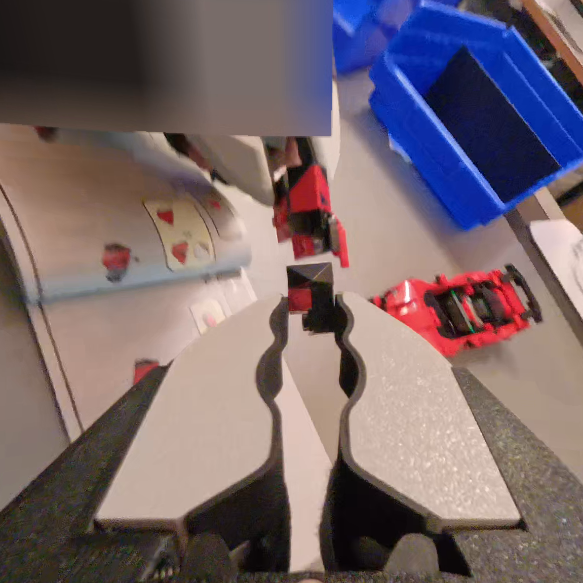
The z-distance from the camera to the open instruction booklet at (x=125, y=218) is 0.235 metres.
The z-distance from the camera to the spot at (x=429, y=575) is 0.050 metres.
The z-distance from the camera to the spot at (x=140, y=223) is 0.238 metres.
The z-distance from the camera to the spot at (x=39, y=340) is 0.208 metres.
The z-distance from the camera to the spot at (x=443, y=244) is 0.428 metres.
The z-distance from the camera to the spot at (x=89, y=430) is 0.079 metres.
